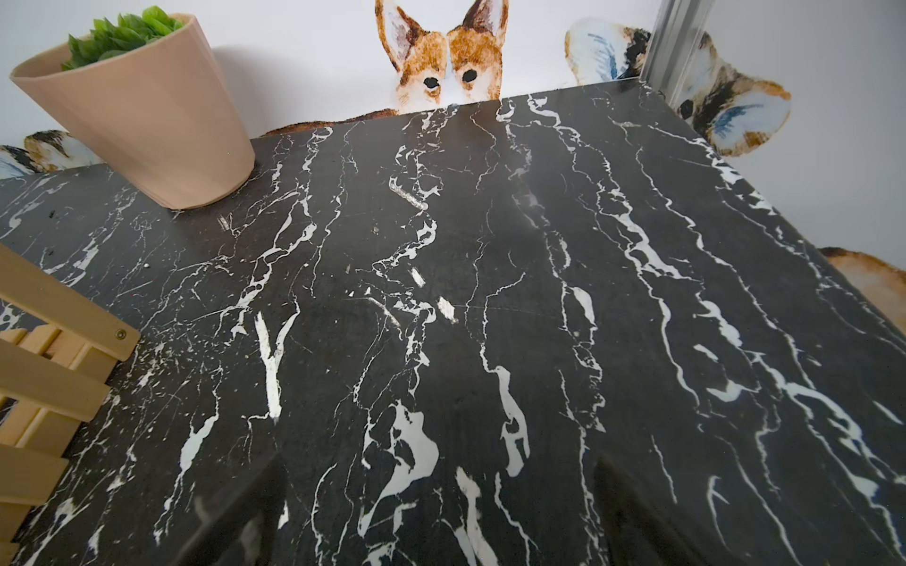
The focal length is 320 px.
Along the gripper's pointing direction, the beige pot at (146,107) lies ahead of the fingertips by 21 centimeters.
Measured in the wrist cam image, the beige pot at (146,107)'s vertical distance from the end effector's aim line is 9 centimeters up.
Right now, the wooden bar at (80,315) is 25 centimeters from the gripper tips.
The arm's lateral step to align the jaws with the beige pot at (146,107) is 23 centimeters left.
